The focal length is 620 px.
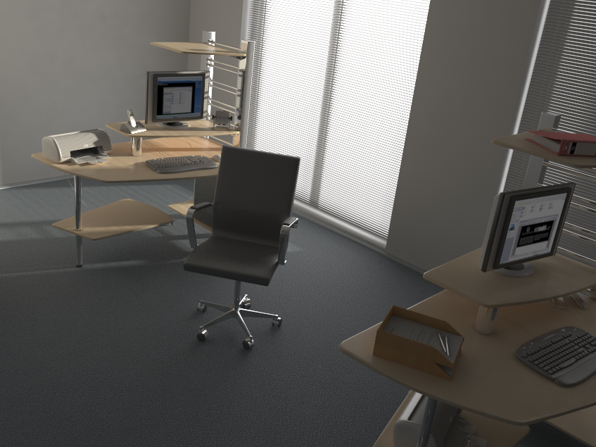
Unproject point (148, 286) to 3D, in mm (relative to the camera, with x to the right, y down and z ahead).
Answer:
(-1013, 423, 4219)

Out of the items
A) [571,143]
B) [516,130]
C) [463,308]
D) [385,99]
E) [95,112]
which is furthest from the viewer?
[95,112]

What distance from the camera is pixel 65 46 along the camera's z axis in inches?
216

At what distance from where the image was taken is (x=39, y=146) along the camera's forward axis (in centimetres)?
564

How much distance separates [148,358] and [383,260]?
221 centimetres

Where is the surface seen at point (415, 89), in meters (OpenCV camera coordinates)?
(0.87, -1.00, 4.61)

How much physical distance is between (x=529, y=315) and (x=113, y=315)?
2399 mm

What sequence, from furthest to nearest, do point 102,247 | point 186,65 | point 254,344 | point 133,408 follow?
point 186,65, point 102,247, point 254,344, point 133,408

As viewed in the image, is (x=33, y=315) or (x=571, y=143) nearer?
(x=571, y=143)

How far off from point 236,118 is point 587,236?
8.56 feet

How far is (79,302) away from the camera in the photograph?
3.94 meters

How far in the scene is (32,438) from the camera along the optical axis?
112 inches

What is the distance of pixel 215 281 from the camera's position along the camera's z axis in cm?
439

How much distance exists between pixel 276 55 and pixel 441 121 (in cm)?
184

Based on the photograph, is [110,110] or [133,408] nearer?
[133,408]

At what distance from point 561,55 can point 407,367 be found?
8.25 ft

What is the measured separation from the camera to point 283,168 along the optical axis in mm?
3748

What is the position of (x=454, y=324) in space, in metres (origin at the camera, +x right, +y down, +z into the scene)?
(0.69, 0.44, 2.75)

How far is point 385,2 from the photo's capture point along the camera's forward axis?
4.86 m

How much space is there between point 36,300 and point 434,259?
9.31 ft

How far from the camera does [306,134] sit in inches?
220

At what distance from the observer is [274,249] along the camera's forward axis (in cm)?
381

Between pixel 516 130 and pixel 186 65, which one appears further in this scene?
pixel 186 65
